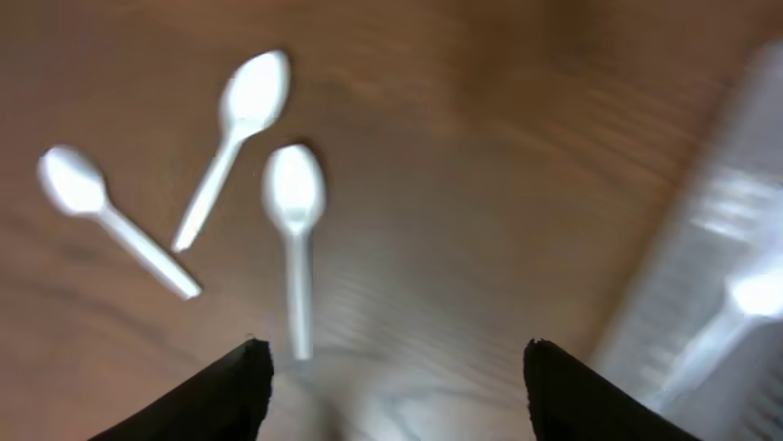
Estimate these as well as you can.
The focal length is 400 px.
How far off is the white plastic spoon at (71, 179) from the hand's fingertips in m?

0.350

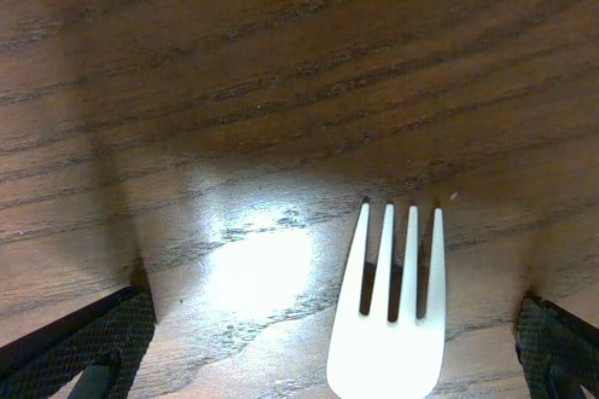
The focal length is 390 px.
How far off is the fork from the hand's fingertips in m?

0.020

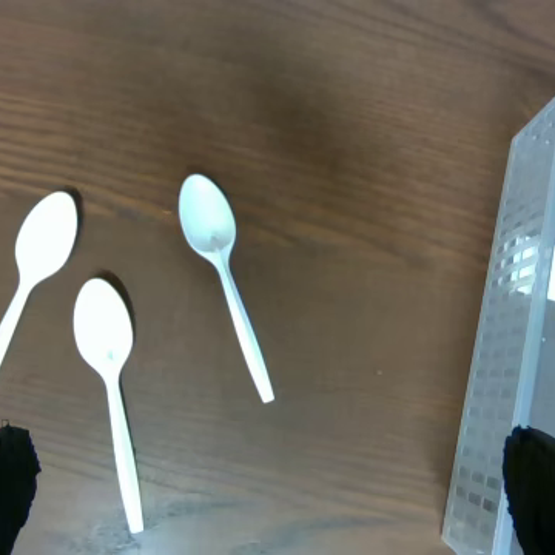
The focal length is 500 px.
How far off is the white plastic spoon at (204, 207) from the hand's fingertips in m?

0.284

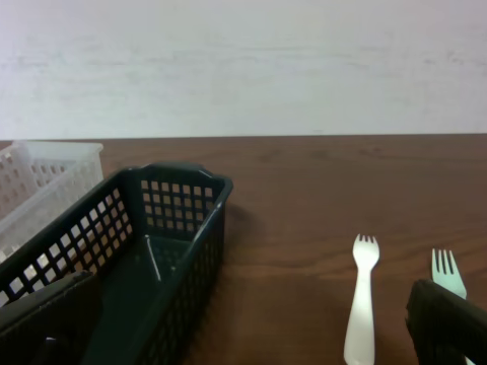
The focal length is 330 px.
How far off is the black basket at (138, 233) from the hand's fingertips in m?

0.301

